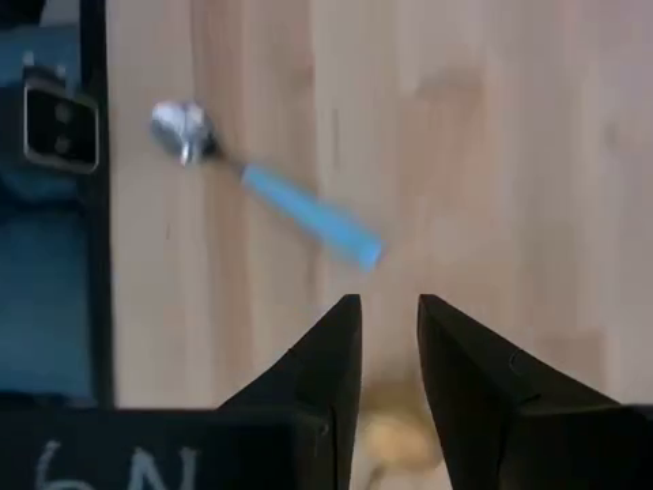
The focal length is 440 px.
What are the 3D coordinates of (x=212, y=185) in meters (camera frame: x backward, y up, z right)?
(-0.260, 0.034, -0.065)

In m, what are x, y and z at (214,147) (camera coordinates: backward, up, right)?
(-0.259, 0.056, -0.064)

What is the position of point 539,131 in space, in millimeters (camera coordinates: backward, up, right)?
(-201, 54, 101)

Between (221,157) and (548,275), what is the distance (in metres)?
0.186

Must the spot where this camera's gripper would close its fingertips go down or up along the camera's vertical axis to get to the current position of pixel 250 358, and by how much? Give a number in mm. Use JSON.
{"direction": "down", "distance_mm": 46}

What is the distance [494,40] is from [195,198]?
183 millimetres

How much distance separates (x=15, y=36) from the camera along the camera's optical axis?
32.1cm

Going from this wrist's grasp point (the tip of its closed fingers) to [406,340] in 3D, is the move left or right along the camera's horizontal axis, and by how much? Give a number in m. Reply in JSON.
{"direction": "right", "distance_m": 0.022}

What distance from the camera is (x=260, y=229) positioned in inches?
9.83

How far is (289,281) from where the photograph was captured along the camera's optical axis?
0.801 ft

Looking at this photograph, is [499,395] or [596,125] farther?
[596,125]

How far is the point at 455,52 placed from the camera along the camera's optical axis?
21.4 cm

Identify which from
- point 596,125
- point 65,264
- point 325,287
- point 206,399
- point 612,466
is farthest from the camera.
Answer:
point 65,264

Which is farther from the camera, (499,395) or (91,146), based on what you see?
(91,146)

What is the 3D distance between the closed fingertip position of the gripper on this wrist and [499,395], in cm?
4.6

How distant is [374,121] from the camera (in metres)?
0.228

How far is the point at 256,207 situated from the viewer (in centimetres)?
25.1

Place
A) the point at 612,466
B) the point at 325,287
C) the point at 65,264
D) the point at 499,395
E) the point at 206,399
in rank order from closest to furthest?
the point at 612,466 → the point at 499,395 → the point at 325,287 → the point at 206,399 → the point at 65,264

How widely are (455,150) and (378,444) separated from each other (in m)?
0.154

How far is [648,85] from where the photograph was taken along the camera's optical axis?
0.185m

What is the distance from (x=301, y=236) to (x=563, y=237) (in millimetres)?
131

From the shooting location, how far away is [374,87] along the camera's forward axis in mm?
228

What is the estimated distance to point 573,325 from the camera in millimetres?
195

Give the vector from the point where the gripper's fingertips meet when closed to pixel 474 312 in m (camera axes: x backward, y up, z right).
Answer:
(-0.102, -0.015, 0.054)

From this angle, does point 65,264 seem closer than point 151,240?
No

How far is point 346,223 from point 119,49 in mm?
189

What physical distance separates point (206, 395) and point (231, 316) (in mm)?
50
